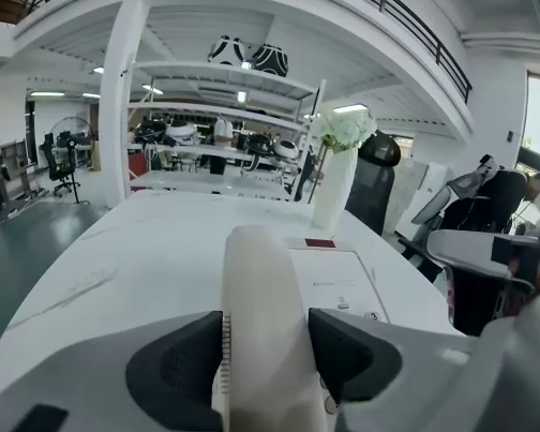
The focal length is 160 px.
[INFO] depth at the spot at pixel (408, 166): 106.6 inches
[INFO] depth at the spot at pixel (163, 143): 55.9 inches
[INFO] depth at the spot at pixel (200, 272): 7.9 inches
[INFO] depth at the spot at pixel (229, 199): 18.0 inches
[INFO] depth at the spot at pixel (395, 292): 9.0 inches
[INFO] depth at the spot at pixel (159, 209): 13.2 inches
